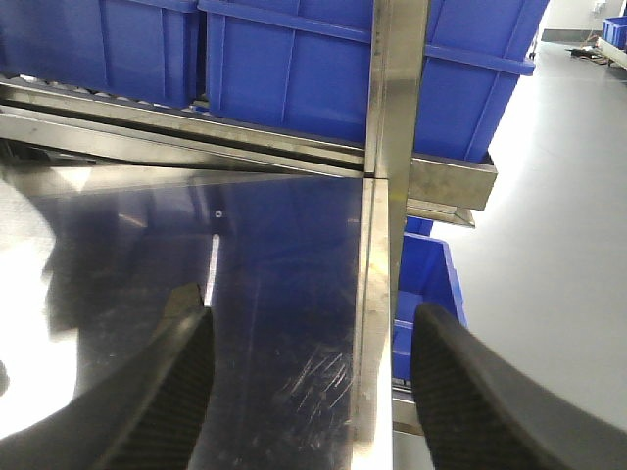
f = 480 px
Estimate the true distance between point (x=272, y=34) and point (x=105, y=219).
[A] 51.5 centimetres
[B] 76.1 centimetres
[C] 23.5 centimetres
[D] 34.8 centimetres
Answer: D
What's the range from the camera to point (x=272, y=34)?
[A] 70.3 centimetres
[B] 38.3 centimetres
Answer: A
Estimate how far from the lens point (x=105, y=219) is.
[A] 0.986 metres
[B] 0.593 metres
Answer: B
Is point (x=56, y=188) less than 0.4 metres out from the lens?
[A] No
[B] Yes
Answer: A
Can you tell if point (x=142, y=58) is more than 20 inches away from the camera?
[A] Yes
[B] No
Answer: A
